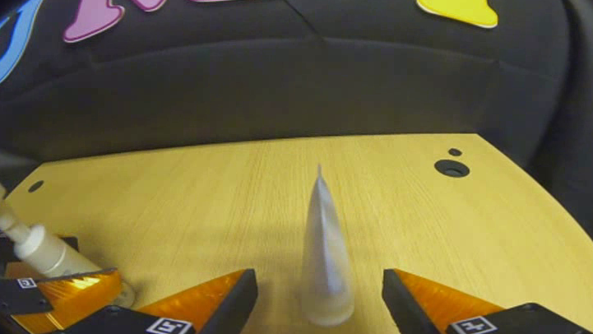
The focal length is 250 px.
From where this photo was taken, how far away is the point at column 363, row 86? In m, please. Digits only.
0.380
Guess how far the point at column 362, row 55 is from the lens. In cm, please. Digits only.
33.7
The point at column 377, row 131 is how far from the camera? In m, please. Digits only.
0.450
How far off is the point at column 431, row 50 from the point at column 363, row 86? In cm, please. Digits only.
14.6
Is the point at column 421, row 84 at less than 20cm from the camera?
No
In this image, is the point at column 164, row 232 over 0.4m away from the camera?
No
